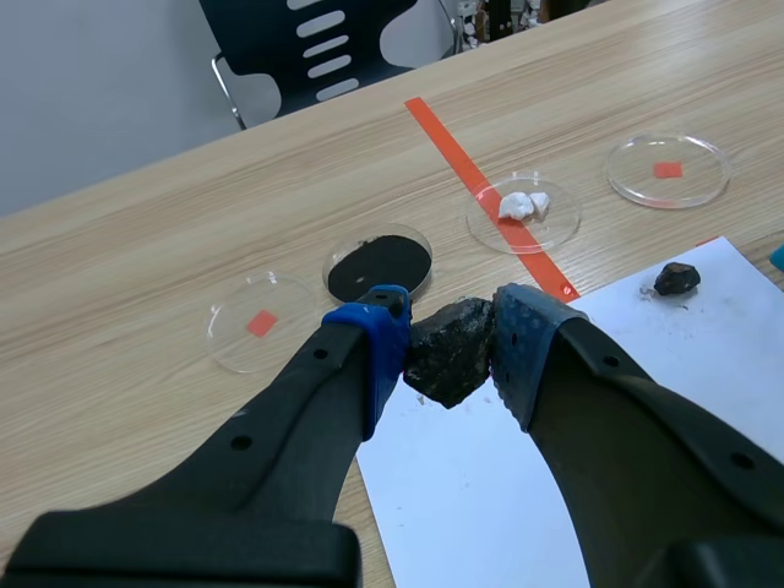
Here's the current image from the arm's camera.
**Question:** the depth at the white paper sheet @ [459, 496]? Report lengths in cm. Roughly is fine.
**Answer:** 27

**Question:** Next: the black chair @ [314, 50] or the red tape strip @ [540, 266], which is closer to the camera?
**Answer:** red tape strip

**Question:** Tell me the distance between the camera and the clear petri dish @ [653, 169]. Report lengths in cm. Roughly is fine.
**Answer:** 40

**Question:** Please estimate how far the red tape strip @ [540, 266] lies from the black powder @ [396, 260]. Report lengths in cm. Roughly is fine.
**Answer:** 11

